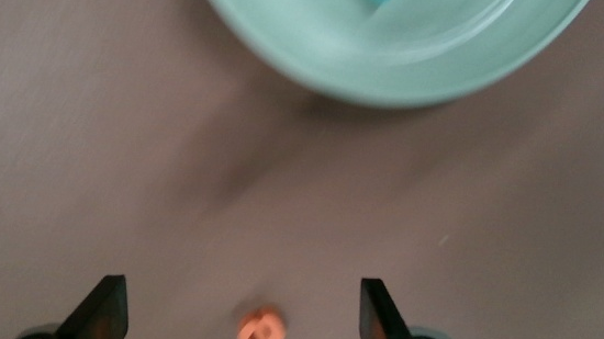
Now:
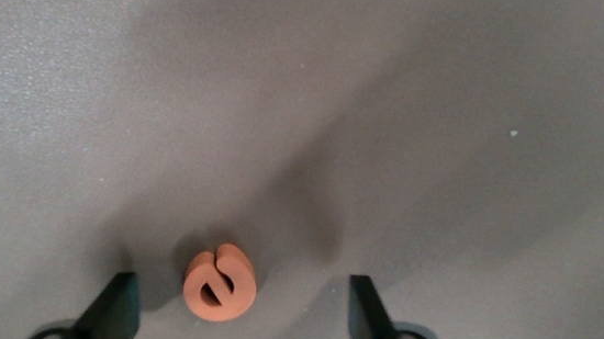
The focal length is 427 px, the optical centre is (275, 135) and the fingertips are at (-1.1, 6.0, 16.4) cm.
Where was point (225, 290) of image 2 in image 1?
[263, 337]
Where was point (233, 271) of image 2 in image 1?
[269, 324]
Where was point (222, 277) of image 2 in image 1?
[262, 328]
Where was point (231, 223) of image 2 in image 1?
[270, 293]
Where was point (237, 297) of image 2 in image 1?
out of view
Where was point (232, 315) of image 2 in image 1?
out of view
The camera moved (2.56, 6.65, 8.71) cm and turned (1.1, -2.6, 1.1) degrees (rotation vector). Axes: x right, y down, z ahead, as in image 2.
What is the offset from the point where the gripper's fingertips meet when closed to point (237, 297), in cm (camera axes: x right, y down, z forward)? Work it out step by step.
Match in image 1: out of view, so can't triangulate
Depth by eye ≈ 14.9 cm
Right of the camera = (x - centre x) · depth / focal length = (237 - 275) · 14.9 / 427 = -1.3 cm
Down from the camera = (y - centre y) · depth / focal length = (297 - 135) · 14.9 / 427 = 5.7 cm
Offset = (right, down, depth) - fingertips = (-1.3, 5.7, 14.9) - (-1.1, 6.0, 16.4) = (-0.2, -0.3, -1.5) cm
Between the fingers? yes
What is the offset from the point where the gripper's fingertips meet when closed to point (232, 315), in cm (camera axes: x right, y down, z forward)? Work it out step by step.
Match in image 1: out of view, so can't triangulate
Depth by eye ≈ 15.0 cm
Right of the camera = (x - centre x) · depth / focal length = (232 - 275) · 15.0 / 427 = -1.5 cm
Down from the camera = (y - centre y) · depth / focal length = (315 - 135) · 15.0 / 427 = 6.3 cm
Offset = (right, down, depth) - fingertips = (-1.5, 6.3, 15.0) - (-1.1, 6.0, 16.4) = (-0.4, 0.3, -1.4) cm
Between the fingers? yes
